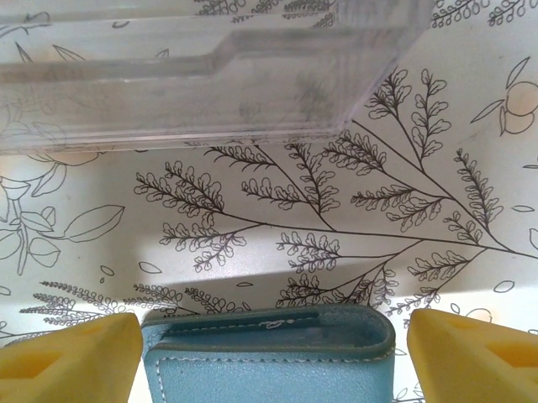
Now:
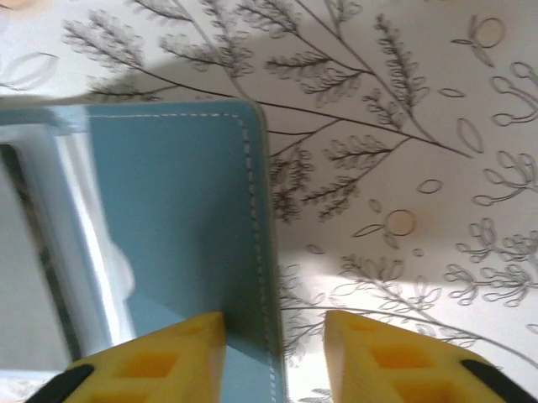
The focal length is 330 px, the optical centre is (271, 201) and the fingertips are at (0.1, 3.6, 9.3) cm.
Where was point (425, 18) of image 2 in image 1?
[500, 149]
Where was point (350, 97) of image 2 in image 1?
[431, 220]
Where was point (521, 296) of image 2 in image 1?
out of view
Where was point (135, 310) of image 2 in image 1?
out of view
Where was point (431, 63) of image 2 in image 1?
[505, 186]
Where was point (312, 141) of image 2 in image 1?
[396, 261]
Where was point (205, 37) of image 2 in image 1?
[290, 178]
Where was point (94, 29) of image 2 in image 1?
[169, 179]
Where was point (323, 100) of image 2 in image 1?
[406, 225]
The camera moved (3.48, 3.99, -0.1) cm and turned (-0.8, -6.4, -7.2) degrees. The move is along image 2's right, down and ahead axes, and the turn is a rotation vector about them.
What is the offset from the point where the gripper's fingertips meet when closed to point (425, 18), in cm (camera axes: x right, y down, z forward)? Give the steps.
Same point in image 1: (500, 149)
Lens distortion: small
With the camera's turn undone = (500, 149) rotated by (0.8, 6.4, 7.2) degrees = (566, 174)
Disparity in y = 174 − 18 = 156 px
Pixels from centre = 174 − 201 = -27 px
Depth = (focal length × move down − pixels from centre × move ahead) ÷ disparity = (330 × 3.99 − (-27) × (-0.1)) ÷ 156 = (1316.7 − 2.7) ÷ 156 = 1314 ÷ 156 = 8.4 cm
Right of the camera = (x − centre x) × depth ÷ focal length = (425 − 271) × 8.4 ÷ 330 = 3.9 cm
Down from the camera = (y − centre y) × depth ÷ focal length = (18 − 201) × 8.4 ÷ 330 = -4.7 cm
Offset = (right, down, depth) − fingertips = (3.9, -4.7, 8.4) − (0.1, 3.6, 9.3) = (3.8, -8.3, -0.9) cm
Between the fingers? no
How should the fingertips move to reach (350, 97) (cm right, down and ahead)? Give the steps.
Same point in image 1: (431, 220)
Lens distortion: small
With the camera's turn undone = (431, 220) rotated by (0.8, 6.4, 7.2) degrees = (475, 240)
Disparity in y = 240 − 97 = 143 px
Pixels from centre = 240 − 201 = 39 px
Depth = (focal length × move down − pixels from centre × move ahead) ÷ disparity = (330 × 3.99 − 39 × (-0.1)) ÷ 143 = (1316.7 − (-3.9)) ÷ 143 = 1320.6 ÷ 143 = 9.2 cm
Right of the camera = (x − centre x) × depth ÷ focal length = (350 − 271) × 9.2 ÷ 330 = 2.2 cm
Down from the camera = (y − centre y) × depth ÷ focal length = (97 − 201) × 9.2 ÷ 330 = -2.9 cm
Offset = (right, down, depth) − fingertips = (2.2, -2.9, 9.2) − (0.1, 3.6, 9.3) = (2.1, -6.5, -0.1) cm
Between the fingers? no
